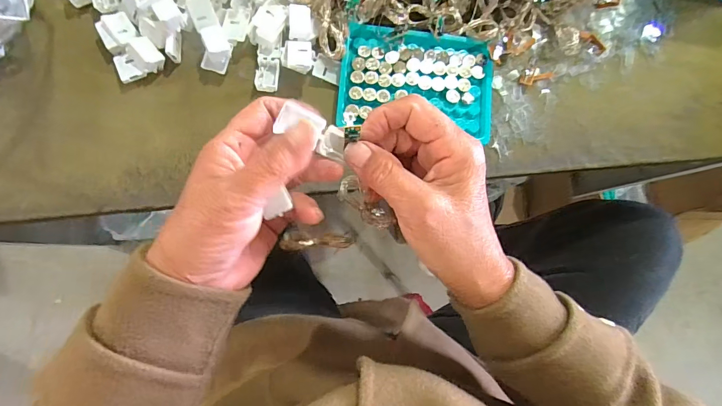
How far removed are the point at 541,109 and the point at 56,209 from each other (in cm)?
40.9

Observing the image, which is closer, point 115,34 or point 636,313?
point 115,34

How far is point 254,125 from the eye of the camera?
0.773ft

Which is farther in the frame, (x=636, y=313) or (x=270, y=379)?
(x=636, y=313)

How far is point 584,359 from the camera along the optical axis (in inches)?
9.14

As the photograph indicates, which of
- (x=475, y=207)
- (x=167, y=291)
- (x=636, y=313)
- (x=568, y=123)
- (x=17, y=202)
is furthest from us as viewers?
(x=636, y=313)

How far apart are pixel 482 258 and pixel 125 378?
203mm

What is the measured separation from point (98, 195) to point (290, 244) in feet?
0.52

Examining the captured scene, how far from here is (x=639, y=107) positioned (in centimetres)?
35.6

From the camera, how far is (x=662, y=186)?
2.927 feet

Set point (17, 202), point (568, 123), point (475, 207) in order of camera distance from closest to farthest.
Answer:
point (475, 207), point (17, 202), point (568, 123)

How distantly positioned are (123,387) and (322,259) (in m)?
0.81

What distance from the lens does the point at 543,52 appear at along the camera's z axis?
1.168ft

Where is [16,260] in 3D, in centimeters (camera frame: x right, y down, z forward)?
(-81.2, 13.6, 91.5)

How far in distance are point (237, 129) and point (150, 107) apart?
0.13 metres

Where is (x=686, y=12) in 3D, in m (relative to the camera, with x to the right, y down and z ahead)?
(0.310, -0.181, 0.370)

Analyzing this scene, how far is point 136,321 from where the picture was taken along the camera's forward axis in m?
0.20

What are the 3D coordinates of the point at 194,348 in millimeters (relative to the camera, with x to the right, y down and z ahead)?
(-97, 85, 225)

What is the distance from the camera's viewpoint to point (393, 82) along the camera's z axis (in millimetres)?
325

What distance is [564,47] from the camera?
0.35 metres

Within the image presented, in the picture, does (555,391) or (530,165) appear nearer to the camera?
(555,391)

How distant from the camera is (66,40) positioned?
0.32 metres

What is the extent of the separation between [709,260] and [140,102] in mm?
1476
